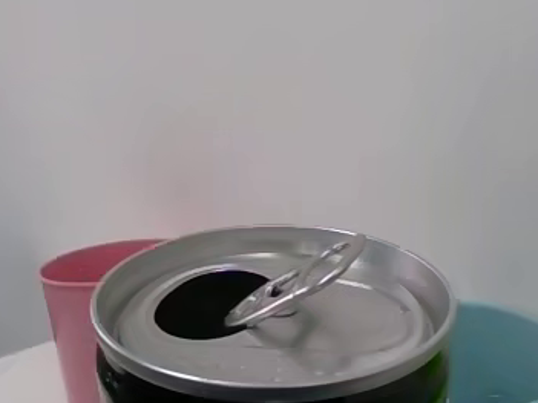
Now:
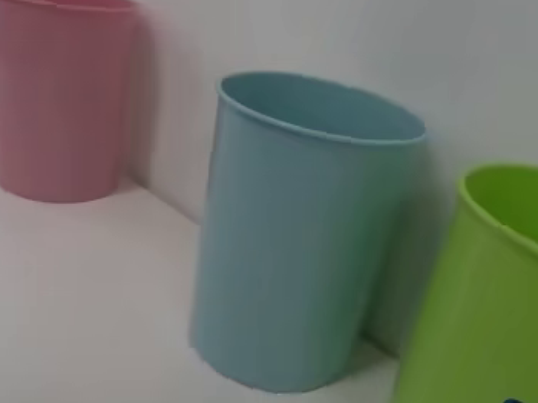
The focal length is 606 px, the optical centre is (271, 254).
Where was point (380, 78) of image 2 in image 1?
[487, 286]
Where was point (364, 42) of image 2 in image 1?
[455, 249]
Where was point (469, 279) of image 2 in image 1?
out of view
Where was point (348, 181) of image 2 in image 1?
out of view
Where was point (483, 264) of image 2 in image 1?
out of view
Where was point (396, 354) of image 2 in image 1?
out of view
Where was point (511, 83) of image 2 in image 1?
out of view
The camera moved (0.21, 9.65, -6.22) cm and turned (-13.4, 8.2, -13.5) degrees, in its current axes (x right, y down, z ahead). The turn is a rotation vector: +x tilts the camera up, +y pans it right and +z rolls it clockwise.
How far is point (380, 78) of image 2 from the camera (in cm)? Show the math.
In image 1: (487, 286)
Lens distortion: small
With the camera's turn undone = (487, 286) rotated by (13.4, -8.2, 13.5) degrees = (398, 184)
Parallax in y = 184 − 78 = 106 px
Pixels from centre = 184 − 254 = -70 px
Depth = (focal length × move down − pixels from centre × move ahead) ÷ parallax = (606 × 9.65 − (-70) × (-6.22)) ÷ 106 = (5847.9 − 435.4) ÷ 106 = 5412.5 ÷ 106 = 51.1 cm
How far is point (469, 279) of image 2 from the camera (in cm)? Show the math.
In image 1: out of view, so can't triangulate
Depth by eye ≈ 33.0 cm
